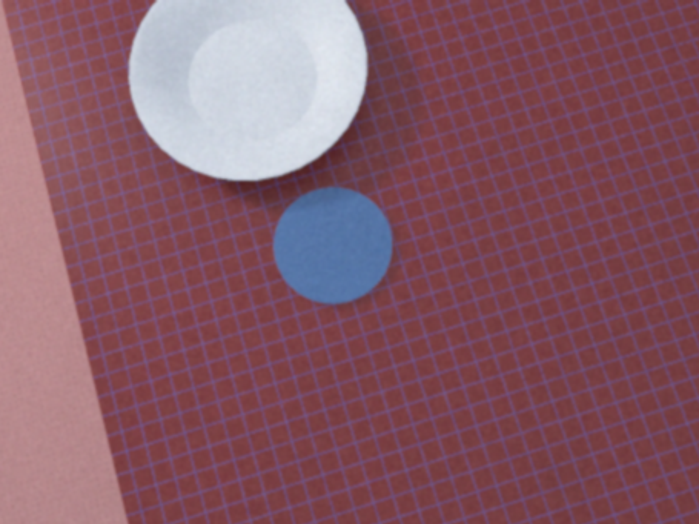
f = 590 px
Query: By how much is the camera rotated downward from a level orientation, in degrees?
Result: 78
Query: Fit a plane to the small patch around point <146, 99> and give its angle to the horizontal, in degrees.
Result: 31
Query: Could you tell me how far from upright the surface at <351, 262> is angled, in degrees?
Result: 90
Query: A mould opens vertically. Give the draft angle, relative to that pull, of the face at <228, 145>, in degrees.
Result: 66
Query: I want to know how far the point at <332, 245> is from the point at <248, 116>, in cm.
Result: 13
